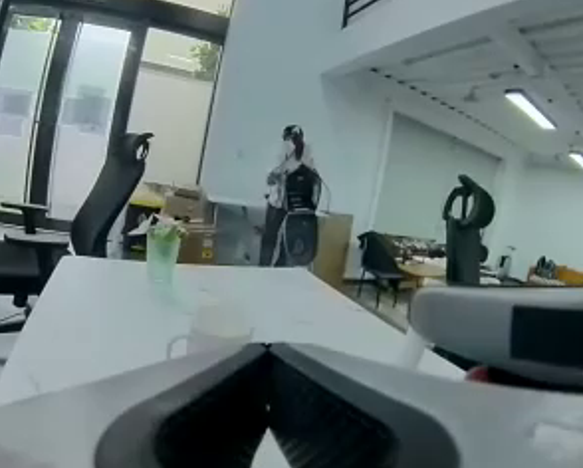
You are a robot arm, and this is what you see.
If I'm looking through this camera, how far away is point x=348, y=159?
3.560 m

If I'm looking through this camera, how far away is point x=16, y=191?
2.418 m

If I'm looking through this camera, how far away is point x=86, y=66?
2.387 m

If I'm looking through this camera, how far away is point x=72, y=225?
1.428 m

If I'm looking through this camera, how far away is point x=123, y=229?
2.745 m

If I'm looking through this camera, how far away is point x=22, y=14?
1.888 m

